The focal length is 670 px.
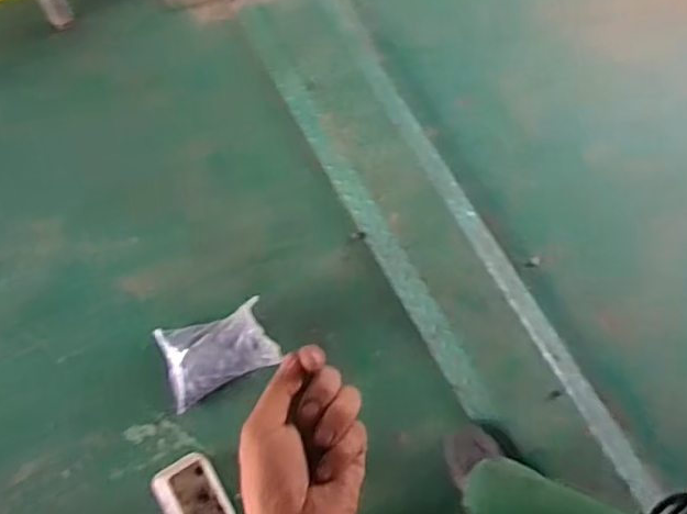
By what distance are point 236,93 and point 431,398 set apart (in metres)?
0.892

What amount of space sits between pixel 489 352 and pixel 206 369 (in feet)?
1.978

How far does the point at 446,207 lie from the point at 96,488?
967 millimetres

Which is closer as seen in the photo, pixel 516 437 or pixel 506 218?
pixel 516 437

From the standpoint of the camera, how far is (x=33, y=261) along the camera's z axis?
1509mm

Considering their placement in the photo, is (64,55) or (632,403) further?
(64,55)

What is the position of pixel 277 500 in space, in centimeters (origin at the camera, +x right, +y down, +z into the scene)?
(-4.1, 15.1, 42.8)

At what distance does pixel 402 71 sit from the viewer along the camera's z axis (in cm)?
177.7

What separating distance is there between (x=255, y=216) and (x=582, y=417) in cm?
86.9

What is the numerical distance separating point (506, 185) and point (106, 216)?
94.2 cm

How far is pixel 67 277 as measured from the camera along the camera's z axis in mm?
1488

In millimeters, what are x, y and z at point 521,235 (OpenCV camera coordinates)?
(409, -51, 1557)

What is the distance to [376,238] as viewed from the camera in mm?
1542

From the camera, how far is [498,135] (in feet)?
5.531

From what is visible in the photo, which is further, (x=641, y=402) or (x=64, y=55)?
(x=64, y=55)

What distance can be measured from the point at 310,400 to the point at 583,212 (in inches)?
49.90

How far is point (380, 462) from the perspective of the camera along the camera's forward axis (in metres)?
1.456

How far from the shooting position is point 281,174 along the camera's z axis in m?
1.713

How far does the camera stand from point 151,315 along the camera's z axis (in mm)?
1440

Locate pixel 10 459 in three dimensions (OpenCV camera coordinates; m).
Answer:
(-0.674, 0.409, 1.378)

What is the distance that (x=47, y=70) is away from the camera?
1628 millimetres
